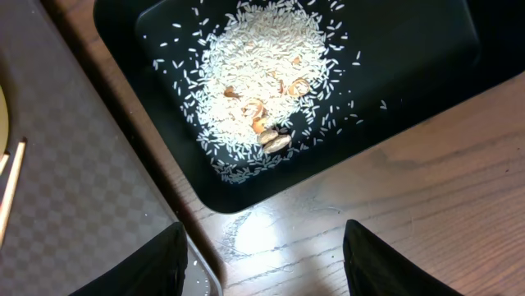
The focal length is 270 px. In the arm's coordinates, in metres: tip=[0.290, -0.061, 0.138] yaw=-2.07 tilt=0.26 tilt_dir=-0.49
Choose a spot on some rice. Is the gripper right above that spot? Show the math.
Rice: at (255, 82)
Going straight down, the gripper lands at: (261, 157)
Error right in the image ≈ -0.006 m
Error up in the image ≈ 0.065 m
Image right, in the arm's axes = (cos(yaw), sin(yaw)) = (cos(-2.07), sin(-2.07)) = (-0.479, -0.878)
Image up, in the arm's axes = (-sin(yaw), cos(yaw)) = (0.878, -0.479)
Move = error right × image right + error up × image up = -0.006 × (-0.479, -0.878) + 0.065 × (0.878, -0.479) = (0.060, -0.026) m
New position = tip + move = (0.290, -0.061) + (0.060, -0.026) = (0.350, -0.087) m
Distance to move = √(0.060² + (-0.026)²) = 0.065 m
Lined up (within 0.02 m)? 0.065 ≥ 0.02, so no
